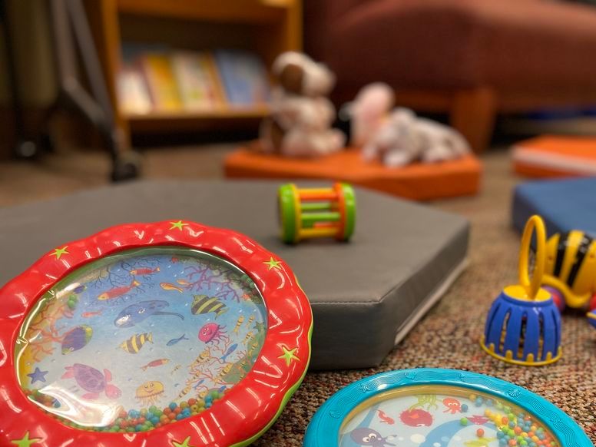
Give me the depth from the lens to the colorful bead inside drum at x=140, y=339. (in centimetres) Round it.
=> Maybe 66 cm.
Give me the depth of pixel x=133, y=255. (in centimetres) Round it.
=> Maybe 71 cm.
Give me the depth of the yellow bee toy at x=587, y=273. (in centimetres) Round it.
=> Maybe 83 cm.
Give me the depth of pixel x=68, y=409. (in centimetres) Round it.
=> Maybe 62 cm.
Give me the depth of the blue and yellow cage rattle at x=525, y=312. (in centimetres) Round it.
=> Maybe 75 cm.
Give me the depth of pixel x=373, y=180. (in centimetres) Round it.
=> Maybe 121 cm.
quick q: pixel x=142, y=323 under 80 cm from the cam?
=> yes
